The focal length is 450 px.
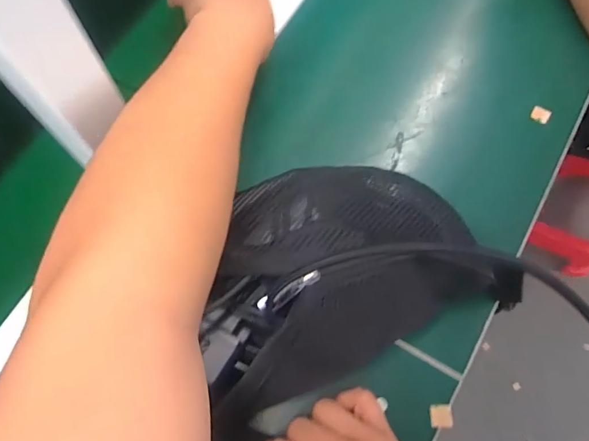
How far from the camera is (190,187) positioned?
9.05 inches

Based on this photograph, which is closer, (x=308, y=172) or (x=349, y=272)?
(x=349, y=272)

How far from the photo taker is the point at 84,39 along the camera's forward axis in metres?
0.250

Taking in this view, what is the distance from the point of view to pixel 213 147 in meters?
0.261

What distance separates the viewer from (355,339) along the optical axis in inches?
12.15

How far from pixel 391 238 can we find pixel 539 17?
12.70 inches

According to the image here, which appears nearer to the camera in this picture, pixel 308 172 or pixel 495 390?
pixel 308 172

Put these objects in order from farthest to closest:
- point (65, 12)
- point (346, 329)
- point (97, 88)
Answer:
point (346, 329) → point (97, 88) → point (65, 12)

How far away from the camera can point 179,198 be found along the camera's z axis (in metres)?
0.217

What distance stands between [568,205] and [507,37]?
919 mm

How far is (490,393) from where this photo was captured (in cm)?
107.1

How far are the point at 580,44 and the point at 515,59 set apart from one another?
0.195 feet

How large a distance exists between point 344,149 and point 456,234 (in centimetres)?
25.9

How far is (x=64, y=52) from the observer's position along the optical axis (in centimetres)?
24.4

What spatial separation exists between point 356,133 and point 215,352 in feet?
1.244

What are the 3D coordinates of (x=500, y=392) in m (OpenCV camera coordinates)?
(0.489, 0.409, 1.072)

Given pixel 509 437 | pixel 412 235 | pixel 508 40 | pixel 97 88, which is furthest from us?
pixel 509 437

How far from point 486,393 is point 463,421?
0.296 feet

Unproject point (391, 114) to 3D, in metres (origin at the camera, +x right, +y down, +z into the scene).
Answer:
(0.119, -0.131, 0.569)

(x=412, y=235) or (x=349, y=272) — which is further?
(x=412, y=235)

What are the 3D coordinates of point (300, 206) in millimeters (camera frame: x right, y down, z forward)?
(4, -10, 341)

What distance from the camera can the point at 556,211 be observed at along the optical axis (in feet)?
4.171

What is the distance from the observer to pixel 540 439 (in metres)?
1.033
